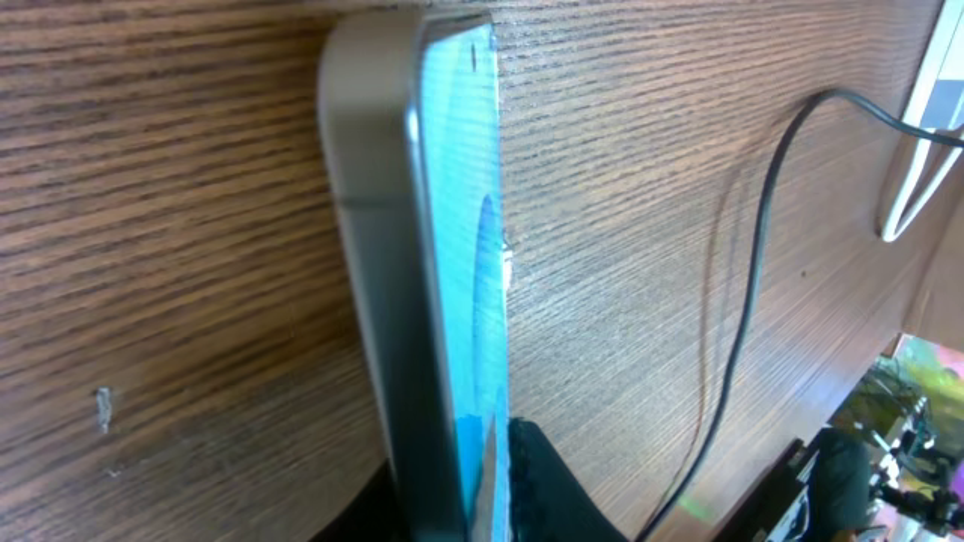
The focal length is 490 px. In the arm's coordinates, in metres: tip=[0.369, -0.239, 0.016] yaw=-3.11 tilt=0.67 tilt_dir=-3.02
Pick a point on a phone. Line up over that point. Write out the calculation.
Phone: at (419, 155)
Where the gripper would land: (400, 373)
Error right in the image ≈ -0.019 m (as if seen from straight overhead; perspective puts the point's pixel right of the landing spot)
Error up in the image ≈ 0.059 m
Image right, in the arm's axes = (cos(yaw), sin(yaw)) = (cos(-3.11), sin(-3.11)) = (-1.000, -0.032)
Image up, in the arm's axes = (-sin(yaw), cos(yaw)) = (0.032, -1.000)
Move = error right * image right + error up * image up = -0.019 * (-1.000, -0.032) + 0.059 * (0.032, -1.000) = (0.021, -0.058) m
Goal = tip + move = (0.369, -0.239) + (0.021, -0.058) = (0.390, -0.297) m
Length of the move = sqrt(0.021^2 + (-0.058)^2) = 0.062 m
Lined up before moving (within 0.02 m)? 0.062 >= 0.02, so no
